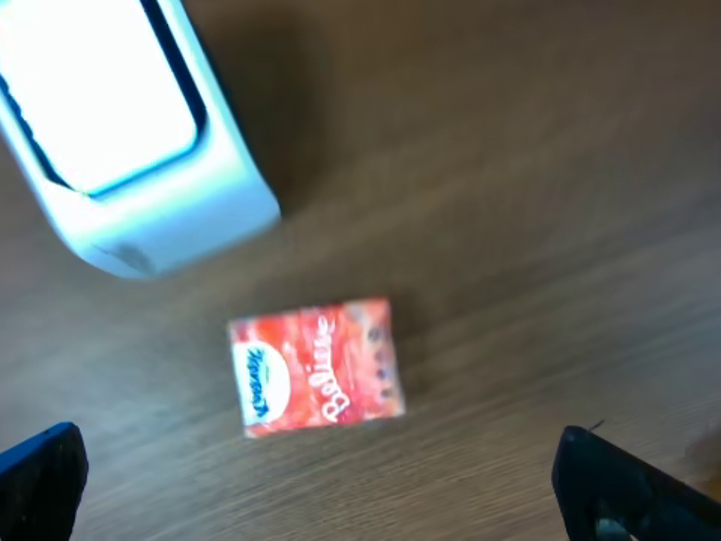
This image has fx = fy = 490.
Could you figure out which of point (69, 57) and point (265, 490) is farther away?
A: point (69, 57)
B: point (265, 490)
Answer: B: point (265, 490)
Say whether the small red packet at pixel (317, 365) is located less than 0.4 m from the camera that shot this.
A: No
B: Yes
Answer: B: Yes
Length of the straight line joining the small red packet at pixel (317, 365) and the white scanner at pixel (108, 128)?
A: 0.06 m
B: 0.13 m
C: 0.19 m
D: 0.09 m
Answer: B: 0.13 m
